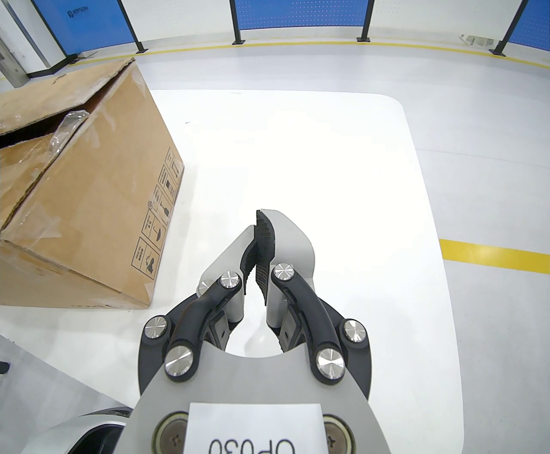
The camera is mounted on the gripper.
Q: If I'm looking through this camera, how far away is the spot at pixel (385, 371), in centimeters? Roughly is fine.
A: It's roughly 17 cm from the lens.
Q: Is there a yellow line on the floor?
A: Yes, there is
Q: does the box at (87, 193) sit further than 10 cm away from the lens
A: yep
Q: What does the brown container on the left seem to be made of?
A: Cardboard
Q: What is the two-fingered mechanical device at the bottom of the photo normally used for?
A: Gripping and picking up objects
